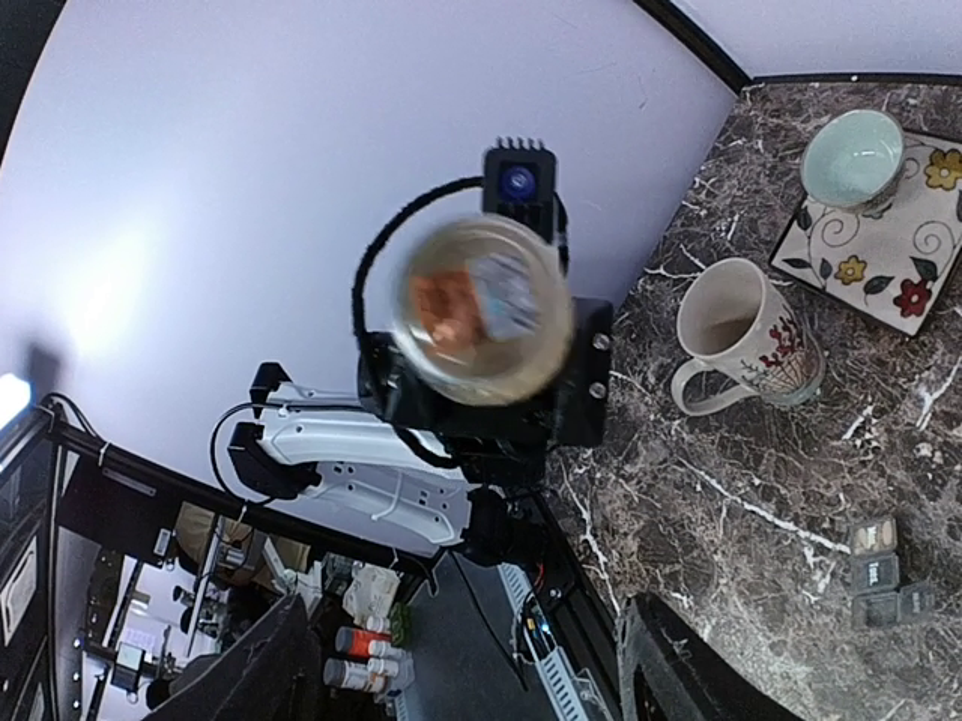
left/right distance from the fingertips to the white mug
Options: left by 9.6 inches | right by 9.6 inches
right by 9.6 inches
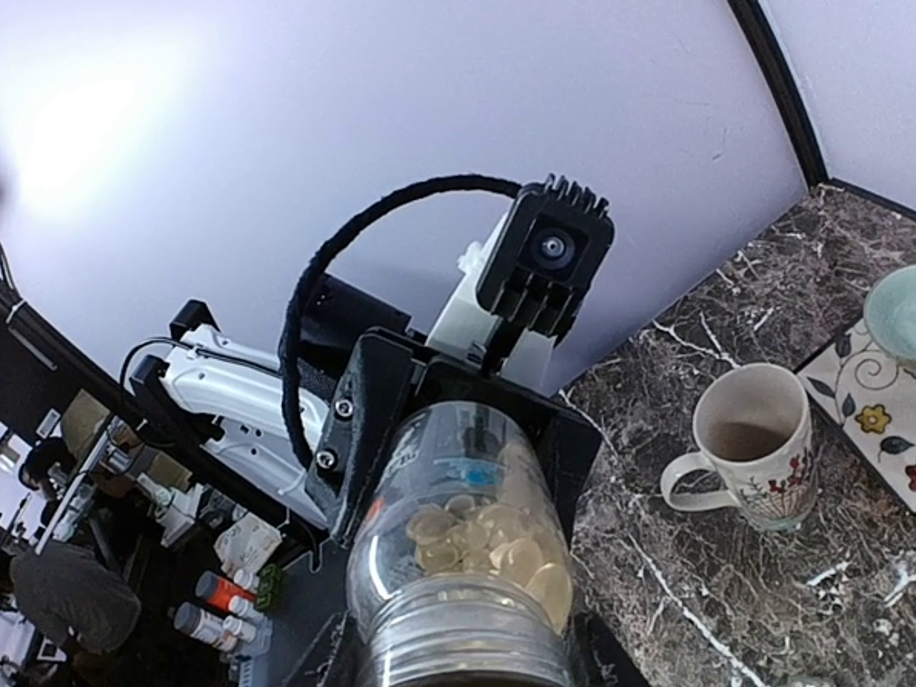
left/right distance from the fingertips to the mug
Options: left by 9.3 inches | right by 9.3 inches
right by 9.3 inches
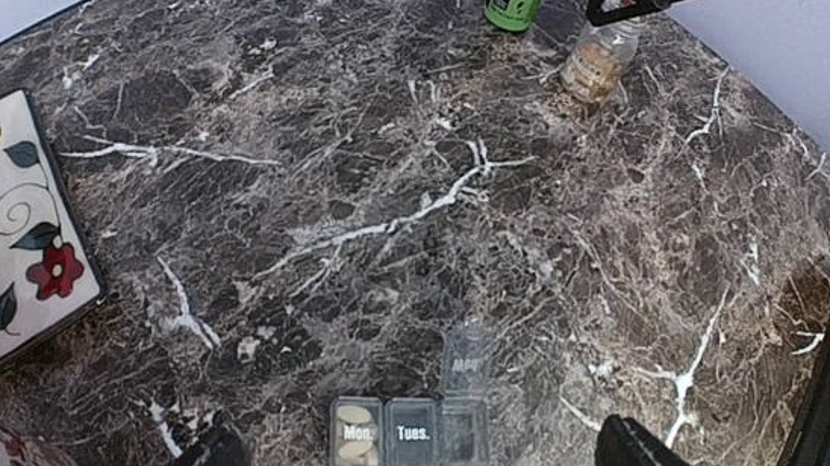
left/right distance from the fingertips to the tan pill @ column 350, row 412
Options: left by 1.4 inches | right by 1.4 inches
left by 1.4 inches
